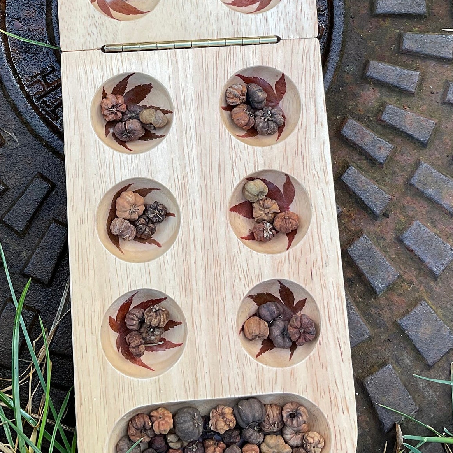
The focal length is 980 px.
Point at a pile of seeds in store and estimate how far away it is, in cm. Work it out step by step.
Pixel: (219, 438)
Edges: (116, 446), (318, 432)
Apparent size = sqrt((318 - 116)**2 + (446 - 432)**2) = 202 px
Real size ~ 9.9 cm
Distance from the camera = focal length * real size / apparent size = 980 * 9.9 / 202 = 48.0 cm
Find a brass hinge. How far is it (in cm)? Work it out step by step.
Pixel: (192, 44)
Edges: (103, 48), (278, 39)
Apparent size = sqrt((278 - 103)**2 + (48 - 39)**2) = 175 px
Real size ~ 8.8 cm
Distance from the camera = focal length * real size / apparent size = 980 * 8.8 / 175 = 49.3 cm
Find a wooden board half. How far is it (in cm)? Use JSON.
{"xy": [204, 275], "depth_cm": 47.8}
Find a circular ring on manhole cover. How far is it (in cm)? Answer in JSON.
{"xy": [39, 14], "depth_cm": 51.4}
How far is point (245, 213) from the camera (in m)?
0.492
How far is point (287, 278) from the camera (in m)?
0.482
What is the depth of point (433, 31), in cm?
52.4
